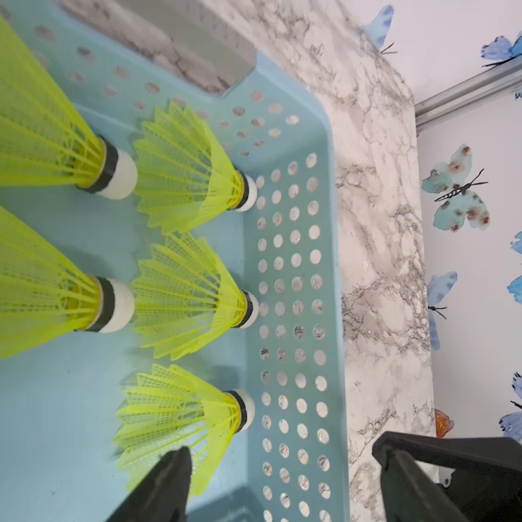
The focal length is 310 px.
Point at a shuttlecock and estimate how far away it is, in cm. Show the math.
Position in the image: (178, 411)
Edges: (117, 414), (224, 454)
Span in pixels = √((224 − 117)² + (454 − 414)²) = 114 px
Real span ≈ 6.3 cm
Distance = focal length × real span ÷ span in pixels = 310 × 6.3 ÷ 114 = 17.1 cm
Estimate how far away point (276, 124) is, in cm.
19.4
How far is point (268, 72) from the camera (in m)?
0.16
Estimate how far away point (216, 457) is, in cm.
18.3
